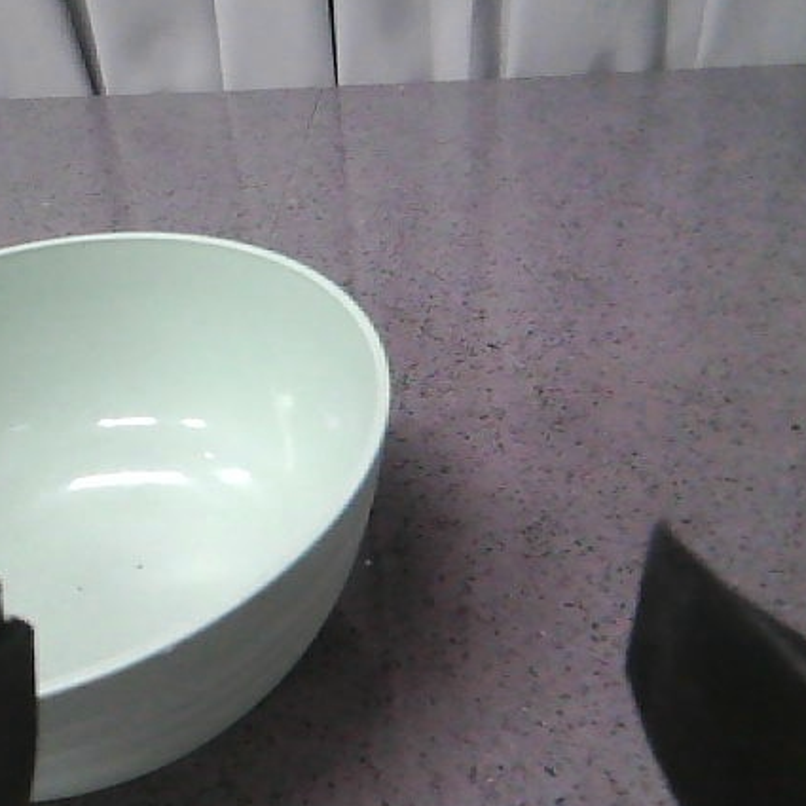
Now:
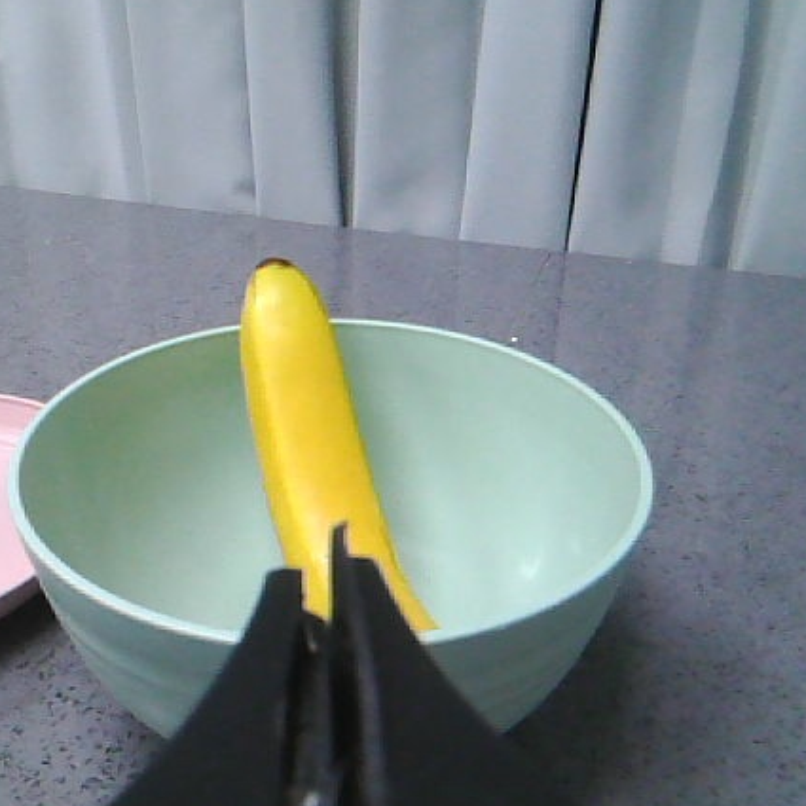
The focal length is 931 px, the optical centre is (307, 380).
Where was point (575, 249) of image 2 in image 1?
[345, 81]
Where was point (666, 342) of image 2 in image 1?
[446, 173]
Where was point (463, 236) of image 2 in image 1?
[228, 85]
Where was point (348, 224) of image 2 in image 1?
[100, 92]
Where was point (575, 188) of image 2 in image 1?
[333, 14]
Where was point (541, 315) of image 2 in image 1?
[318, 166]
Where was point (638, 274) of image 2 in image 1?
[411, 99]
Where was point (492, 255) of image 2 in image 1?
[260, 103]
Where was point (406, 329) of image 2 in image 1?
[144, 241]
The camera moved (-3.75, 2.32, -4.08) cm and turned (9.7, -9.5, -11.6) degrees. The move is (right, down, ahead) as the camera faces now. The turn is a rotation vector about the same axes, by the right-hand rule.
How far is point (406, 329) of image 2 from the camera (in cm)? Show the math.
Same point in image 1: (144, 241)
Lens distortion: small
With the camera's turn undone = (144, 241) rotated by (-9.7, 9.5, 11.6) degrees = (315, 386)
Disparity in x = 315 - 406 = -91 px
Pixels from centre = 315 - 307 = 8 px
Depth = (focal length × move right - pixels from centre × move ahead) / disparity = (931 × (-3.75) - 8 × (-4.08)) / (-91) = (-3491.25 - (-32.64)) / (-91) = -3458.61 / (-91) = 38.0 cm
